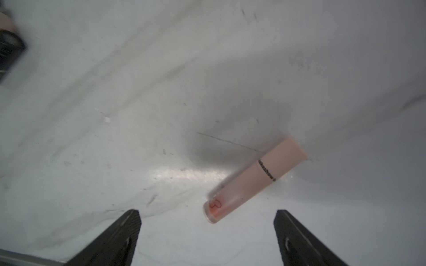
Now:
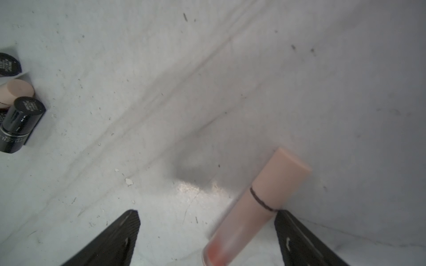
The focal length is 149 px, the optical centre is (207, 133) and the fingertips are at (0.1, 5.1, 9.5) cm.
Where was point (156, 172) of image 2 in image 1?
[133, 110]
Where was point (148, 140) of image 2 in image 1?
[128, 81]
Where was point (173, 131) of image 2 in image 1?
[150, 74]
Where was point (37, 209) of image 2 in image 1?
[8, 151]
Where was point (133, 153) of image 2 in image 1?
[113, 93]
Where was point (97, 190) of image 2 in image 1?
[76, 129]
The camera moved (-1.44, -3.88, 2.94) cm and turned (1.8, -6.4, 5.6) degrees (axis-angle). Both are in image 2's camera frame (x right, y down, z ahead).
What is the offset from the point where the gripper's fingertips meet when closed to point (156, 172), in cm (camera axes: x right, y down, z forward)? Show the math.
Same point in image 1: (133, 110)
Lens distortion: small, but non-square pixels can throw off triangulation
Depth ≈ 12.1 cm
Right of the camera ≈ -4.1 cm
Down from the camera ≈ 3.0 cm
Offset = (right, down, depth) − fingertips = (-4.1, 3.0, 12.1) − (0.1, 5.1, 9.5) = (-4.2, -2.1, 2.6) cm
Between the fingers? no
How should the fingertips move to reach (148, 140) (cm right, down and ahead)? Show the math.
Same point in image 1: (128, 81)
Lens distortion: small, but non-square pixels can throw off triangulation
Depth ≈ 11.8 cm
Right of the camera = (x − centre x) × depth / focal length = (148 − 207) × 11.8 / 149 = -4.7 cm
Down from the camera = (y − centre y) × depth / focal length = (140 − 133) × 11.8 / 149 = 0.6 cm
Offset = (right, down, depth) − fingertips = (-4.7, 0.6, 11.8) − (0.1, 5.1, 9.5) = (-4.8, -4.5, 2.3) cm
Between the fingers? no
